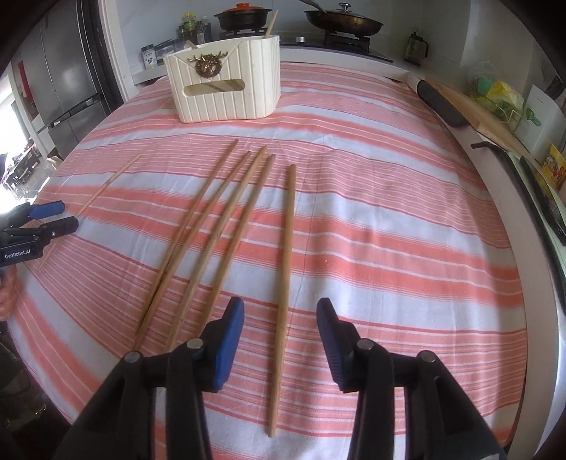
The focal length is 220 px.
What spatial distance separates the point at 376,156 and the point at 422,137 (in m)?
0.14

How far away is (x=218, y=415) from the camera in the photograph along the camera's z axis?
104mm

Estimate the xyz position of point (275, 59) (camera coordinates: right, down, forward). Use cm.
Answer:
(-0.6, -27.1, 23.2)

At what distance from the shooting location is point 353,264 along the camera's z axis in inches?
6.31

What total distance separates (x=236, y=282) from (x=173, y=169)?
16.4 centimetres

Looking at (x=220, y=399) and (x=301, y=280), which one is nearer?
(x=220, y=399)

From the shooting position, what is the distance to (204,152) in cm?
23.8

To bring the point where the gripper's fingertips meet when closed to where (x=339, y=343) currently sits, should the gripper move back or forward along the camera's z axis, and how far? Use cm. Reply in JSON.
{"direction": "back", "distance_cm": 5.1}

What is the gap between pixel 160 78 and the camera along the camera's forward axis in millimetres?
536

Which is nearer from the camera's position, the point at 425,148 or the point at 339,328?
the point at 339,328

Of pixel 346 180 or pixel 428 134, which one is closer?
pixel 346 180

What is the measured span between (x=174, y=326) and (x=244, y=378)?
0.06 m

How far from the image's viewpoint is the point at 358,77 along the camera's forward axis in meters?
0.43

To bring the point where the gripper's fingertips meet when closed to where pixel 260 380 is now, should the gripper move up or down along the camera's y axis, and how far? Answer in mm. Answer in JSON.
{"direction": "down", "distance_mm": 50}

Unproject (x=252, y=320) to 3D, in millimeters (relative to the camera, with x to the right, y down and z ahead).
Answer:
(-18, 51, 141)

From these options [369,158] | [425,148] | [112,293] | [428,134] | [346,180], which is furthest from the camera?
[428,134]

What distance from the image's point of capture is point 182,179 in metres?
0.21

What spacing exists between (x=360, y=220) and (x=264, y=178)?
0.10 meters

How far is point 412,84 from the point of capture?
0.41 metres

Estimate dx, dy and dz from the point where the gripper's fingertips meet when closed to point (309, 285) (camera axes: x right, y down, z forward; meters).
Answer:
(0.020, -0.008, 0.024)

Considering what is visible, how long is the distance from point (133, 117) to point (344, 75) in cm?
53.2

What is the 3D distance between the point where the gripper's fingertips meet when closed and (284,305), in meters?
0.02

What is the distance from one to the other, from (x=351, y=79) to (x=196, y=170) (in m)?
0.48

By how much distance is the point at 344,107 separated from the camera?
0.977 ft

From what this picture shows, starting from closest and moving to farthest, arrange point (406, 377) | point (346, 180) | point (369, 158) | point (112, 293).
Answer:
point (406, 377) → point (112, 293) → point (346, 180) → point (369, 158)

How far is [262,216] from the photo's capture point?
0.608ft

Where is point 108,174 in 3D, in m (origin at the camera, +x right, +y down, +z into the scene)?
(-0.253, -0.104, 0.235)
